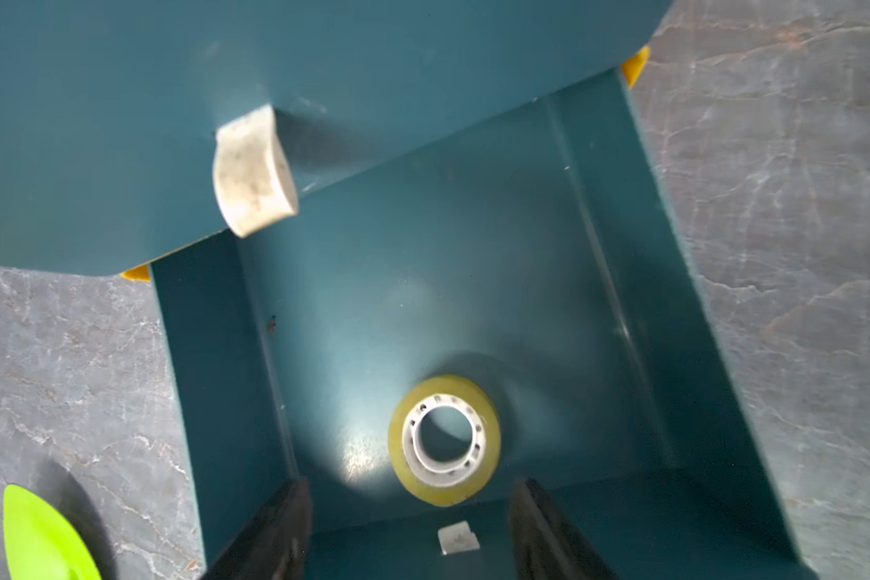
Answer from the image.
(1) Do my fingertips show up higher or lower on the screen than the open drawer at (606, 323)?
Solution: lower
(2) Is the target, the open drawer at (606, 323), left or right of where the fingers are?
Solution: right
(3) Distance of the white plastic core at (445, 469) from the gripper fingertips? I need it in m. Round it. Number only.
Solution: 0.07
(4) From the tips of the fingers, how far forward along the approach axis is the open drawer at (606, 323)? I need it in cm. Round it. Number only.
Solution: 7
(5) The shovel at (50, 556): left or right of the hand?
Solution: left
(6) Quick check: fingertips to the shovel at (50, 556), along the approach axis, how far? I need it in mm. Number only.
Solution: 68
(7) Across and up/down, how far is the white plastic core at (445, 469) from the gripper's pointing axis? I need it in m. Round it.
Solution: 0.02 to the right, then 0.05 down
